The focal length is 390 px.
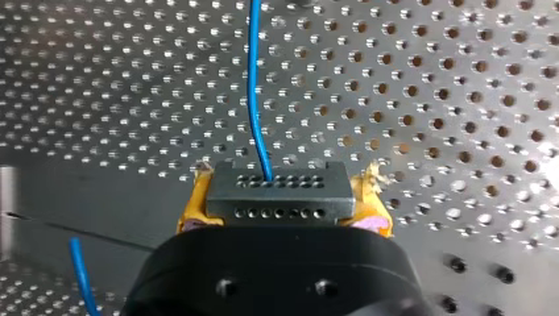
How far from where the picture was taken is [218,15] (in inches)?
12.08

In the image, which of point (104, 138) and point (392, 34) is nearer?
point (392, 34)

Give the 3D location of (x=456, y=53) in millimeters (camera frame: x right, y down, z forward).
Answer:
(118, -72, 262)

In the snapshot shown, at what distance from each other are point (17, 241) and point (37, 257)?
0.03 metres

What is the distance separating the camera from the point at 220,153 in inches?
12.63

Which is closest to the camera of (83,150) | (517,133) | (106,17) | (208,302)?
(208,302)

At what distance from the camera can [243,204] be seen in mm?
117

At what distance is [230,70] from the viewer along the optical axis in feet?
1.02

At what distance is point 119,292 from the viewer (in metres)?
0.37

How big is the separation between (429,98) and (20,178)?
0.38 m

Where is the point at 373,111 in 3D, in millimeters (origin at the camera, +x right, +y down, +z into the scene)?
(68, -37, 282)

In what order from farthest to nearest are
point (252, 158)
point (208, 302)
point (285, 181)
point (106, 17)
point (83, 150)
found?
1. point (83, 150)
2. point (106, 17)
3. point (252, 158)
4. point (285, 181)
5. point (208, 302)

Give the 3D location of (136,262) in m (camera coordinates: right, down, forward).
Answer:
(-0.128, 0.091, 0.359)

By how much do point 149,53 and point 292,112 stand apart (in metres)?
0.13

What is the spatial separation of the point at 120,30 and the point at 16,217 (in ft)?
0.72

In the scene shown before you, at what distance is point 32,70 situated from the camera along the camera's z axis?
0.37 metres

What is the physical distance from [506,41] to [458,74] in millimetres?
34

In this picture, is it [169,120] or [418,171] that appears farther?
[169,120]

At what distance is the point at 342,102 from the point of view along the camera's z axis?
0.942ft

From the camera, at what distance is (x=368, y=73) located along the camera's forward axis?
283 millimetres

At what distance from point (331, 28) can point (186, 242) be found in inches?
9.47

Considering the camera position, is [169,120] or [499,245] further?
[169,120]

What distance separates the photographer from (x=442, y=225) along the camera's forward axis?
277 mm
